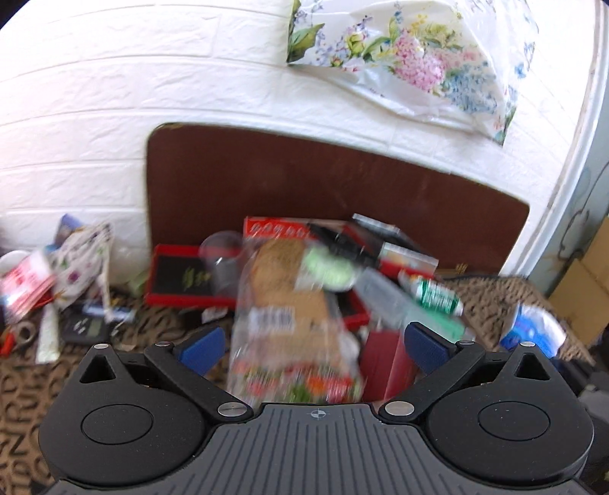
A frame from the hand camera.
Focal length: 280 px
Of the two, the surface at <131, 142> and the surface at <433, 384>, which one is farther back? The surface at <131, 142>
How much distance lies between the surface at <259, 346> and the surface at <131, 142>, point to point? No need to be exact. Approx. 33 centimetres
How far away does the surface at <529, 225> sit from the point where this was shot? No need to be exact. Approx. 72 centimetres
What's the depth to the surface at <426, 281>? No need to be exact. Approx. 30 centimetres
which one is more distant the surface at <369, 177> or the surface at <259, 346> The surface at <369, 177>
